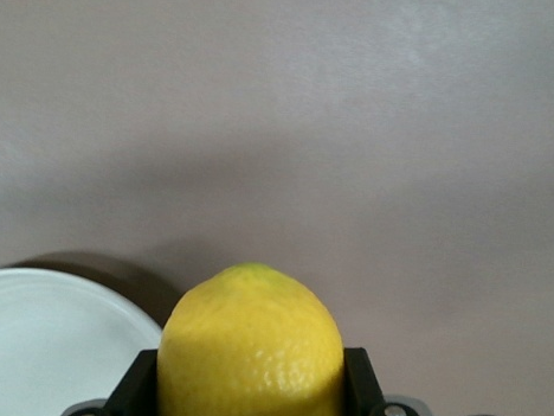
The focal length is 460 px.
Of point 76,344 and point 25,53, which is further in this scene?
point 76,344

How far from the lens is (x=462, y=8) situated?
0.255 metres

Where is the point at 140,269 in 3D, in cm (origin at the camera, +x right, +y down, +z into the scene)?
(-8.5, 3.8, 28.6)

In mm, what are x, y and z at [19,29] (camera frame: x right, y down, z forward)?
(-148, -103, 261)

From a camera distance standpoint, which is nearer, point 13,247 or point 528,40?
point 528,40

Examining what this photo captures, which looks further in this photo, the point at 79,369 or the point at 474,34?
the point at 79,369

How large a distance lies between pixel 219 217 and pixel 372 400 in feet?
0.572

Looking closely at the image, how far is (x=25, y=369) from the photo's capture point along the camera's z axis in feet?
0.951

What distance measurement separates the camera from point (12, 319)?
283mm

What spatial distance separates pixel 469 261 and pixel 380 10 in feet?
0.523

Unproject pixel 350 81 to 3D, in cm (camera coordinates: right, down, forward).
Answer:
(4.3, -7.4, 26.3)

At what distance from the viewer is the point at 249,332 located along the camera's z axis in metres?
0.127

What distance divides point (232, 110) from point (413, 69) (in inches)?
4.24

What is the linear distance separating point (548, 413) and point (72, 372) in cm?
31.0

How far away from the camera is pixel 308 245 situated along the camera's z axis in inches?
11.10

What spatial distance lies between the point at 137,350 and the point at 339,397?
186 millimetres

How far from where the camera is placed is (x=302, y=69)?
0.862 ft

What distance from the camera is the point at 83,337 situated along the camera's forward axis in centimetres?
28.5

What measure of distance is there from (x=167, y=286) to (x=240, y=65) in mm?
141

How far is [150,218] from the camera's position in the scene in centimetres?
28.0

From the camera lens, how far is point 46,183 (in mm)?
277
